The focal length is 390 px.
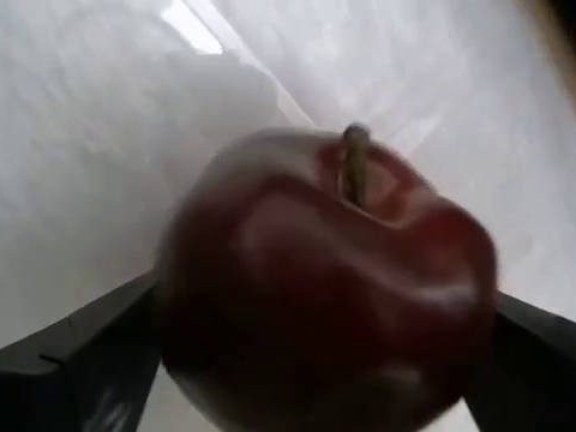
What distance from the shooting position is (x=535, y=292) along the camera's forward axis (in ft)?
0.489

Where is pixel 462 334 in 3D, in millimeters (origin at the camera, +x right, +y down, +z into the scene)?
(32, 22, 73)

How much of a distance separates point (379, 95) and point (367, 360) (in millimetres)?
82

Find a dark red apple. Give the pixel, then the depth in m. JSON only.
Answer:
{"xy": [329, 282], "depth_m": 0.067}

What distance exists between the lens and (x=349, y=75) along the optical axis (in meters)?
0.117

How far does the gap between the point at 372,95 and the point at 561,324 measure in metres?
0.076

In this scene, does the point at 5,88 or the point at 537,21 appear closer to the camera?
the point at 5,88

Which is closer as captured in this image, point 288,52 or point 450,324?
point 450,324

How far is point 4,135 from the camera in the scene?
10.1 cm

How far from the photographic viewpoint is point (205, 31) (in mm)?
106

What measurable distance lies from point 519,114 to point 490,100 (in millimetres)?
12

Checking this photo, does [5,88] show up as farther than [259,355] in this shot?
Yes

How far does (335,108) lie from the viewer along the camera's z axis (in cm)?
11.8

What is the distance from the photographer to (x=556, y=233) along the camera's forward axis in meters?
0.145

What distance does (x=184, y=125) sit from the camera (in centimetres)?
11.0

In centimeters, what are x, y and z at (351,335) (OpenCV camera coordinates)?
(1.1, 2.0, 6.7)

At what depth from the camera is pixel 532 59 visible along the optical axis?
127 millimetres

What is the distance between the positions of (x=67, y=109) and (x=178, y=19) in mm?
39
